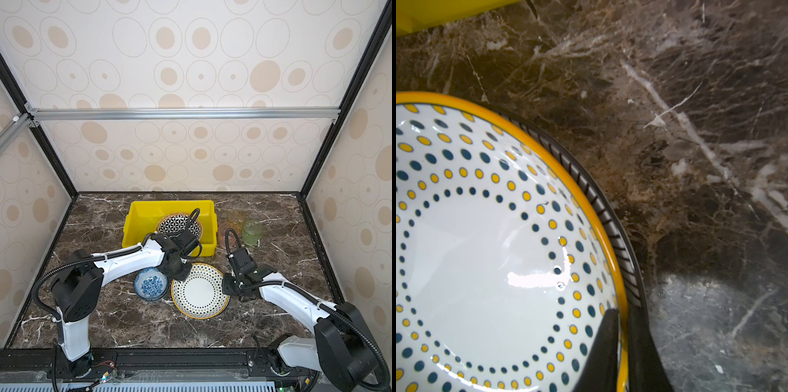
the dotted plate at (462, 254) side relative to gripper (left/right): left
